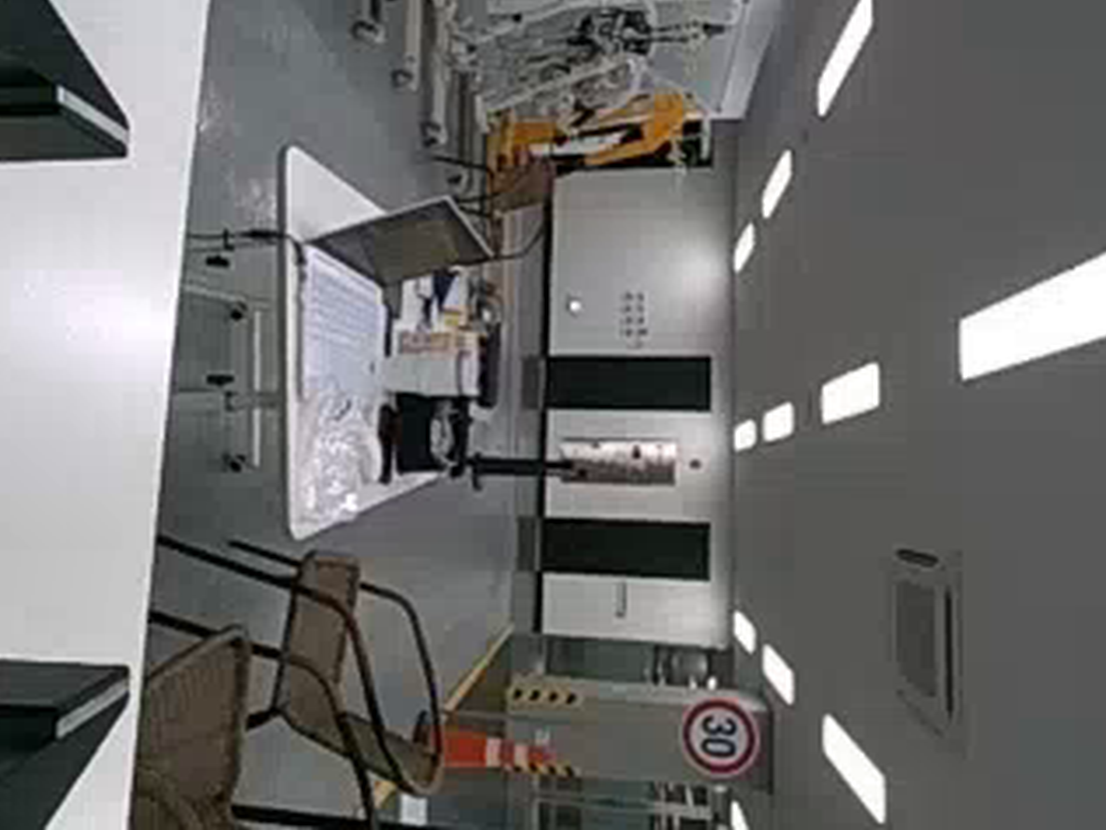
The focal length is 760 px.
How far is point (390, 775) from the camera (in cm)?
172.3
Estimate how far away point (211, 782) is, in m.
1.545
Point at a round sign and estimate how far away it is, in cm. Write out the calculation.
Position in the image: (722, 733)
Edge pixels: (684, 738), (757, 738)
Span in pixels = 757 - 684 = 73 px
Physical span: about 43.1 cm
Depth = focal length * physical span / span in pixels = 760 * 43.1 / 73 = 448.7 cm
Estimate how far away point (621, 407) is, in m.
10.342
